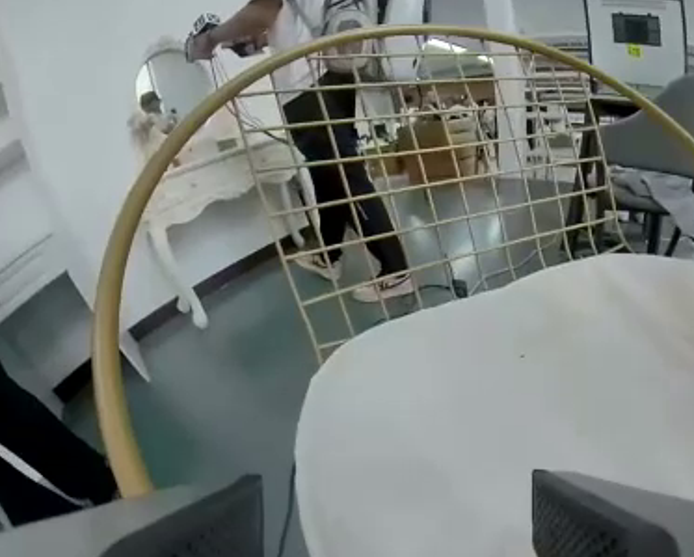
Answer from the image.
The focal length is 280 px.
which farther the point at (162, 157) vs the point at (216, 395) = point at (216, 395)
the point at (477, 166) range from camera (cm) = 333.2
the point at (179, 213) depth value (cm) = 131.1
